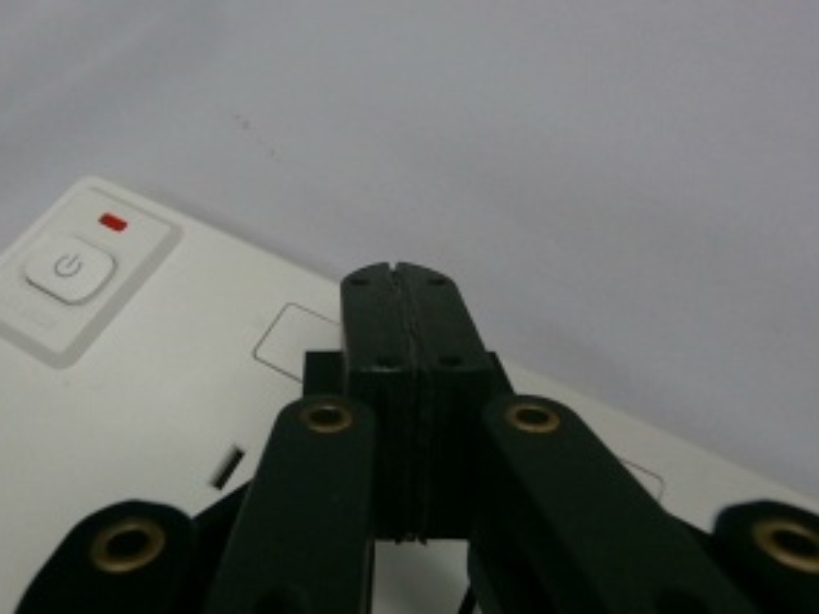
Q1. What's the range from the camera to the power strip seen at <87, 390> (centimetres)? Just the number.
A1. 11.5

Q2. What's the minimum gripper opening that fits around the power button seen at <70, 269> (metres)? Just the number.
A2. 0.013

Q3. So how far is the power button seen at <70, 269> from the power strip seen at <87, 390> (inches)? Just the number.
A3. 1.1

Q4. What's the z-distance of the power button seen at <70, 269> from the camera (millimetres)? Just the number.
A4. 128

